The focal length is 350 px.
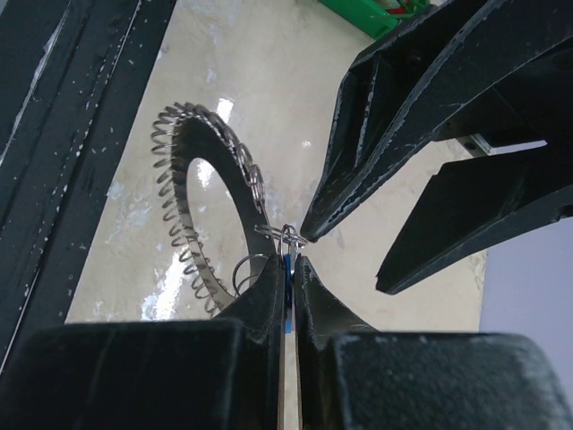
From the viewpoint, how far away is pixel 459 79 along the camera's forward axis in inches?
4.14

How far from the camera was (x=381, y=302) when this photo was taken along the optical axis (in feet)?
1.920

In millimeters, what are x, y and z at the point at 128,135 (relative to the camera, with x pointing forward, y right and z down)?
(422, -199, -102)

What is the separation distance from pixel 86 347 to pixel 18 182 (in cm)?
42.6

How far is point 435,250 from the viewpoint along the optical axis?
15.0 cm

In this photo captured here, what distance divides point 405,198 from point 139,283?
1.493ft

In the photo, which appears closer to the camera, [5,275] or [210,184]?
[5,275]

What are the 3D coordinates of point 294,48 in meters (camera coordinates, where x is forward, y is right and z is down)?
(0.546, 0.001, -0.267)

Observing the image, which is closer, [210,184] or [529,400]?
[529,400]

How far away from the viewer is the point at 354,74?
0.517ft

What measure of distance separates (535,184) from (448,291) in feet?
1.946

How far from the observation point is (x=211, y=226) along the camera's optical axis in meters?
0.459

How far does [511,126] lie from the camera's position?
0.145 meters

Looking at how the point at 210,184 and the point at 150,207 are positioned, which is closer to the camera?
the point at 150,207

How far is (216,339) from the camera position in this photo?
1.35 inches

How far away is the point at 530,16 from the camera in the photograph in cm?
9.0

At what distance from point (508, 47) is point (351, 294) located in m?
0.490

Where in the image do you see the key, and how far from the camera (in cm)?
[286,265], 13.2 cm
